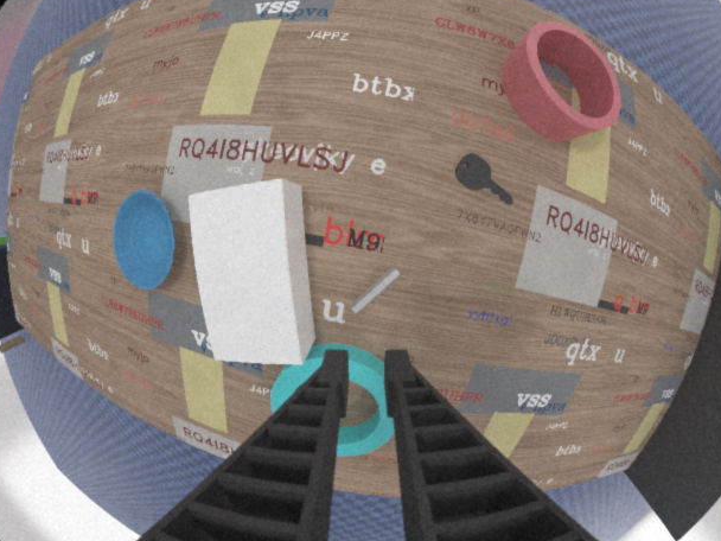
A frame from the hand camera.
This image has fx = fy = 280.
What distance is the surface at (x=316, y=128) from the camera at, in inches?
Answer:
7.5 in
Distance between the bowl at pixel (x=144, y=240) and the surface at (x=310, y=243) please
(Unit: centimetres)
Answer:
17.0 cm
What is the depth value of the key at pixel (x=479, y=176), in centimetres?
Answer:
18.8 cm
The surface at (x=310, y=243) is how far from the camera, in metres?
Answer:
0.208 m
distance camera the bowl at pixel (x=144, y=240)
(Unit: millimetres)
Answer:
213 mm
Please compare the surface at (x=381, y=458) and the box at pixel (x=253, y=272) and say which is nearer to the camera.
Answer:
The box at pixel (x=253, y=272)
